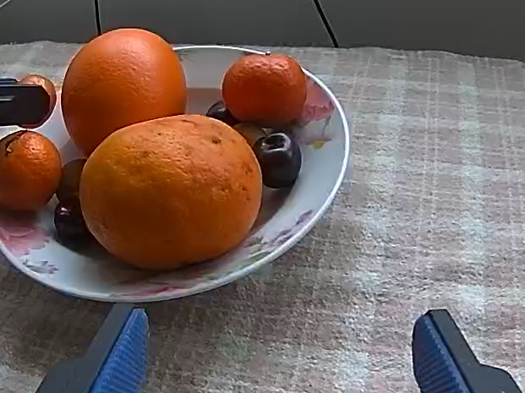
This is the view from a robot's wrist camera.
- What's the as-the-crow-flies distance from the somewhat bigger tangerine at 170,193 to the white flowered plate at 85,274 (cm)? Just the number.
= 5.5
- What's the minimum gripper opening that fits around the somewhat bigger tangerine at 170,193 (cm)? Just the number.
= 7.0
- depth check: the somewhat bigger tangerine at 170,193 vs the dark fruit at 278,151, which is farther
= dark fruit
